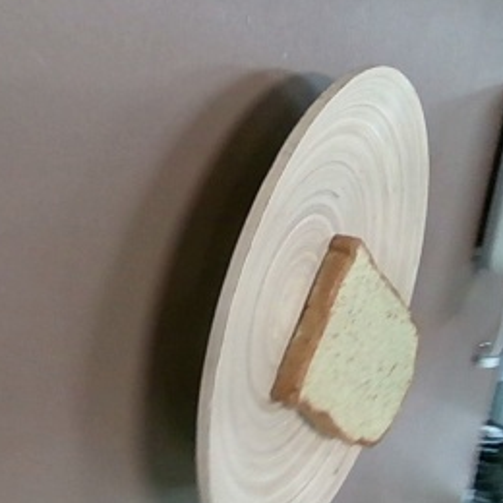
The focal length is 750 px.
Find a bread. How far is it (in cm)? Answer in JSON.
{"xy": [349, 360], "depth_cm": 48.4}
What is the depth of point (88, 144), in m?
0.28
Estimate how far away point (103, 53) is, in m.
0.28
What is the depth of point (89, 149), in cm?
28.2
